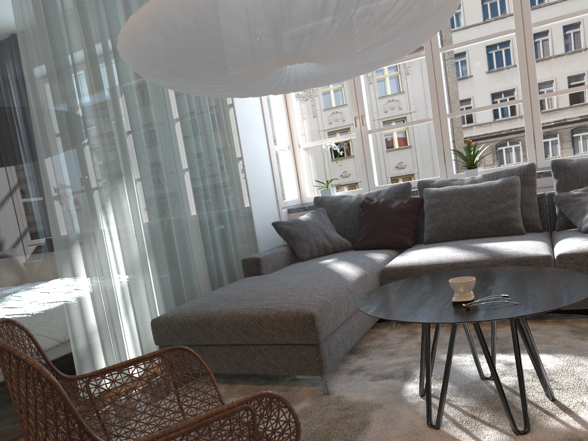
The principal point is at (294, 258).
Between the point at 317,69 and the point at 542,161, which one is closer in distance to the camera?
the point at 317,69

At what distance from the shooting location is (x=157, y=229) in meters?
3.07

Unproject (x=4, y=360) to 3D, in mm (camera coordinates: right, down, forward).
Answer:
(-658, 232, 1153)

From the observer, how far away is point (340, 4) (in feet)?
5.47

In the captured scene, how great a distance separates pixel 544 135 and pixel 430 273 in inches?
2214

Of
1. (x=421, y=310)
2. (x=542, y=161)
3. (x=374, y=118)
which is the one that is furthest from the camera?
(x=374, y=118)

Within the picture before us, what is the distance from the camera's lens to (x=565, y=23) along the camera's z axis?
160 feet

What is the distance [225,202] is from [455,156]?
5699cm

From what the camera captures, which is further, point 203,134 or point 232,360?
point 203,134

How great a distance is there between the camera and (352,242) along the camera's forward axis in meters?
3.96

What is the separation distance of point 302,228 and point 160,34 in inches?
86.7

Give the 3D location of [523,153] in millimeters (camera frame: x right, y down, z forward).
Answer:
(24147, -11034, 53318)

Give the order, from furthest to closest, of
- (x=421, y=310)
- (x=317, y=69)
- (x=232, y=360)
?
(x=232, y=360) → (x=317, y=69) → (x=421, y=310)

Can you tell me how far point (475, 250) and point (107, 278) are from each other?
83.1 inches

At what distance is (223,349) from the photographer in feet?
8.27

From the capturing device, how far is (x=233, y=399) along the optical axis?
2441 millimetres

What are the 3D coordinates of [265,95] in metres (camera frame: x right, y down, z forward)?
(-0.15, -0.85, 2.64)

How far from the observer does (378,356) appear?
2.71m

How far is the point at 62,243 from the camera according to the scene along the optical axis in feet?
8.08

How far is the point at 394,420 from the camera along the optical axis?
1968mm

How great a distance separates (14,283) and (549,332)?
2612 mm

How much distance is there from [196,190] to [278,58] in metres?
1.64

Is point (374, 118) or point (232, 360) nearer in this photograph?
point (232, 360)
